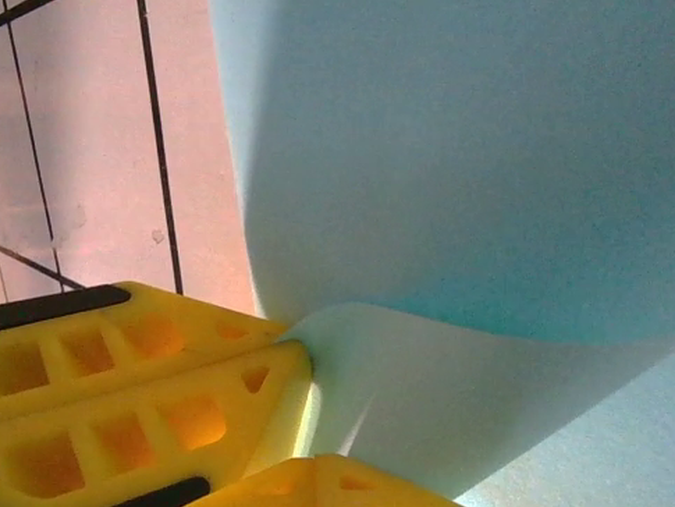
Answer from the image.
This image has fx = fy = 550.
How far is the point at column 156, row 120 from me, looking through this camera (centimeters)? The depth is 13.9 cm.
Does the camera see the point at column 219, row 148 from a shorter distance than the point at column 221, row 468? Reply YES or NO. NO
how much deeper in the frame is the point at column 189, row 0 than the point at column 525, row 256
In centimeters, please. It's 4.0 cm deeper.
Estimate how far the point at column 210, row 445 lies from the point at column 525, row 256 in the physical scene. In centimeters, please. My estimate is 5.7 cm.
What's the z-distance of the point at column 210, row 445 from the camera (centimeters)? Approximately 8.8 cm.
